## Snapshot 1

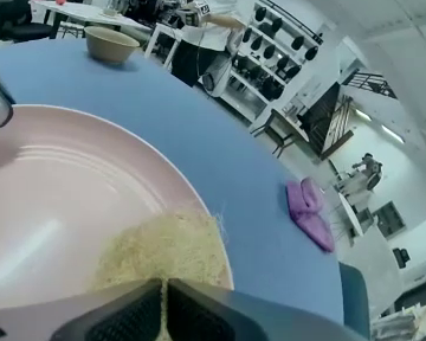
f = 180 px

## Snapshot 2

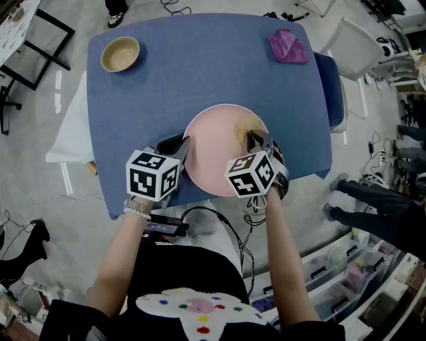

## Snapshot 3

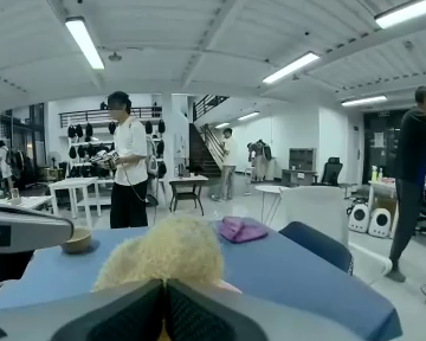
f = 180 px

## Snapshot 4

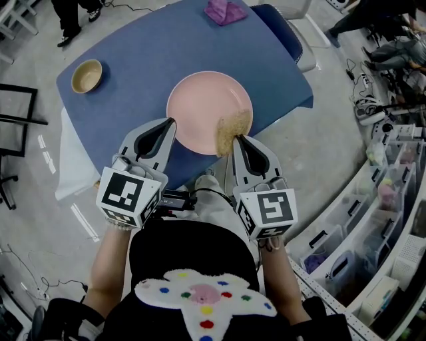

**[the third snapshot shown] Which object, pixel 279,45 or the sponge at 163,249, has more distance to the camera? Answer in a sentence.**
That's pixel 279,45.

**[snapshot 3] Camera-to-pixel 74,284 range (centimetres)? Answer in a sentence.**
I'd estimate 25 cm.

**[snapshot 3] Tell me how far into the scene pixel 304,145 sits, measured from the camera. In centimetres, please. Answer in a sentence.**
It's about 448 cm away.

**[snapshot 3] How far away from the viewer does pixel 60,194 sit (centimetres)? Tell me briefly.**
About 263 cm.

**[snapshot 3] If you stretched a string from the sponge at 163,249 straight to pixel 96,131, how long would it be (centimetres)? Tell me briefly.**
About 394 cm.

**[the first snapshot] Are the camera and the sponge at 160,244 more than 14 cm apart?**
Nope

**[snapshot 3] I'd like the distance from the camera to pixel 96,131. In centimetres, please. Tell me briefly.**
316 cm, roughly.

